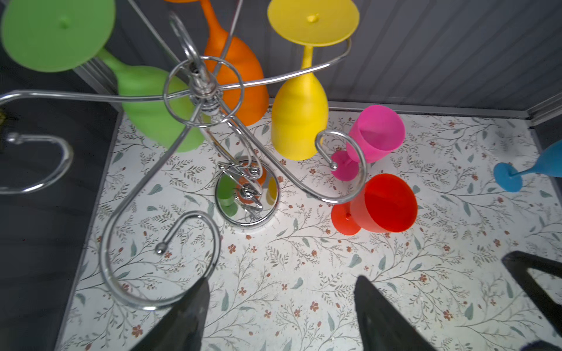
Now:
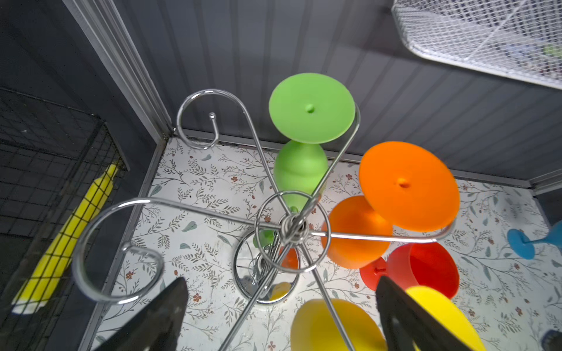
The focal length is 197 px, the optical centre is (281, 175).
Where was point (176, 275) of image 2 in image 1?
[146, 235]
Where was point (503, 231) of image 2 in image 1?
[490, 166]
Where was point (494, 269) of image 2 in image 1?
[475, 205]
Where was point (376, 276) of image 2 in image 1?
[348, 222]
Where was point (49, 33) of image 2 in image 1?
out of view
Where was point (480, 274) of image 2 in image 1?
[460, 211]
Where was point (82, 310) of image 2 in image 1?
[59, 274]
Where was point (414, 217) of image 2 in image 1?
moved
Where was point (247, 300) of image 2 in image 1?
[217, 253]
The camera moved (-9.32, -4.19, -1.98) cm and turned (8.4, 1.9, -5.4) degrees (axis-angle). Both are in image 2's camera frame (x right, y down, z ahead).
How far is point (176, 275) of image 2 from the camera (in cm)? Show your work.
In image 1: (146, 235)
Lens distortion: small, but non-square pixels can throw off triangulation
Depth by eye ~ 39.8 cm
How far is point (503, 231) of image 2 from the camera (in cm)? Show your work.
In image 1: (490, 166)
Lens distortion: small
Corrected for the turn = (490, 166) rotated by (-8.4, -1.9, 5.4) degrees = (477, 214)
Parallax in x = 477 - 503 = -26 px
Pixels from centre = 477 - 281 = 196 px
Depth = (focal length * move right - pixels from centre * move ahead) / parallax = (197 * (-9.32) - 196 * (-1.98)) / (-26) = (-1836.04 - (-388.08)) / (-26) = -1447.96 / (-26) = 55.7 cm
